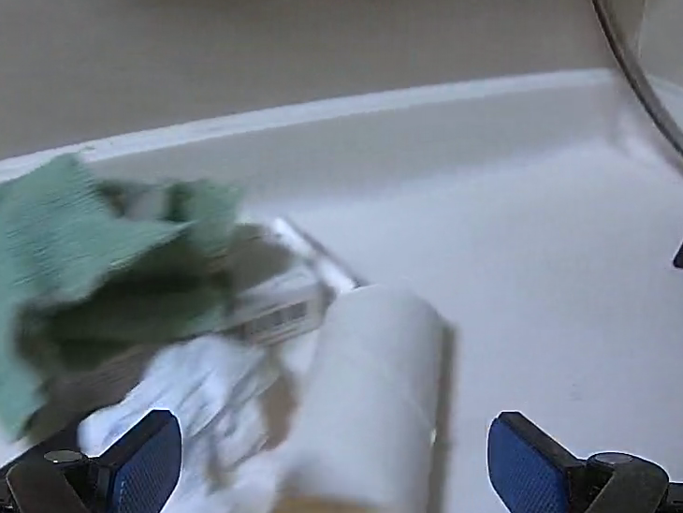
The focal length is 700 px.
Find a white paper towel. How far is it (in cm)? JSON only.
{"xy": [358, 451], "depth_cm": 22.3}
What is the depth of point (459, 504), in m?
0.229
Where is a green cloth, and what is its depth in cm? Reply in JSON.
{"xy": [66, 270], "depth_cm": 20.5}
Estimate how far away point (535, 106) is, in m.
0.438
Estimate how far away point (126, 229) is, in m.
0.225
